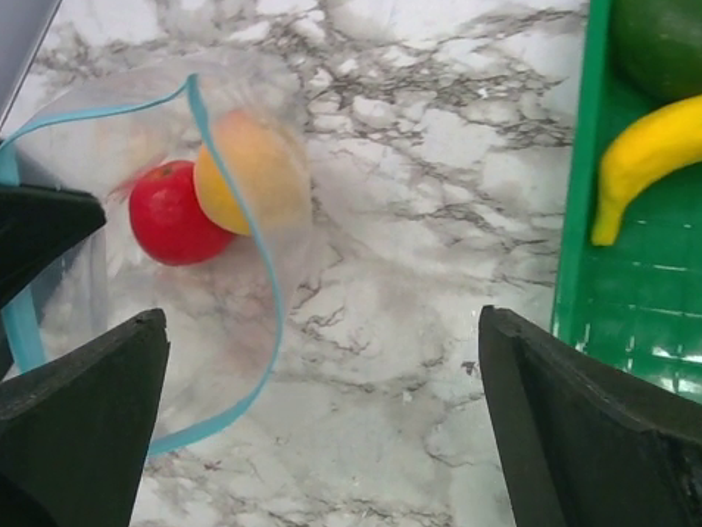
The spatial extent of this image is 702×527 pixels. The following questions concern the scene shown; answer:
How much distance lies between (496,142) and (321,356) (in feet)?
0.64

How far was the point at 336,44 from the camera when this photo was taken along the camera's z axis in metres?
0.47

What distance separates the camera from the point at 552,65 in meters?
0.41

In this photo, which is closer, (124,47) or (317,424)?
(317,424)

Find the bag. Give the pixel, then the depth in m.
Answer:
[167, 231], 0.398 m

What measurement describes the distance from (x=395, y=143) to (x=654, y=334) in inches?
8.54

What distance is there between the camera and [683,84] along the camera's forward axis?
331mm

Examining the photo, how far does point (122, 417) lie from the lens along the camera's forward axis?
0.12m

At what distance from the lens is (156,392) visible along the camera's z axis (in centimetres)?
14.0

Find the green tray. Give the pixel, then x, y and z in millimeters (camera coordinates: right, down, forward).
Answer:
[696, 320], at (204, 33, 339)

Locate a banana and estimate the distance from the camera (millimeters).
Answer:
[696,136], 299 millimeters

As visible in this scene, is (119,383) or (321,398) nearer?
(119,383)

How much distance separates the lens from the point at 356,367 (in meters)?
0.40

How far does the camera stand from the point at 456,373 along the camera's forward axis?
0.38 m

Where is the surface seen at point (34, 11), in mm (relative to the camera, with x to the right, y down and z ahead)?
(-355, -283, 631)

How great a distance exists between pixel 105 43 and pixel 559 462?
59.0 centimetres

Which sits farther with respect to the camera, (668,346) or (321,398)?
(321,398)

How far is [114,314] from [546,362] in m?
0.44

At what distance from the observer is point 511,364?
4.87 inches

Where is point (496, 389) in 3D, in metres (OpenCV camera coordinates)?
(0.034, 0.030, 0.137)
